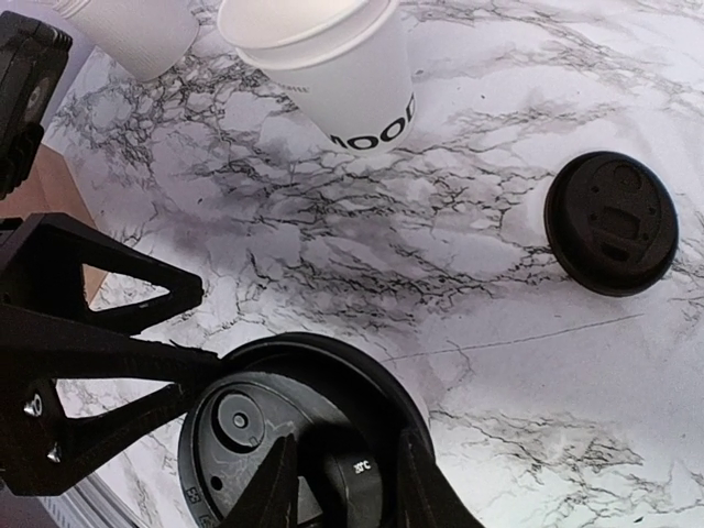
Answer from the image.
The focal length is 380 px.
To reach the black lid at (609, 209), the cup at (336, 55) would have to move horizontally in the image, toward the right.
The way the cup at (336, 55) must go, vertically in the frame, to land at the black lid at (609, 209) is down.
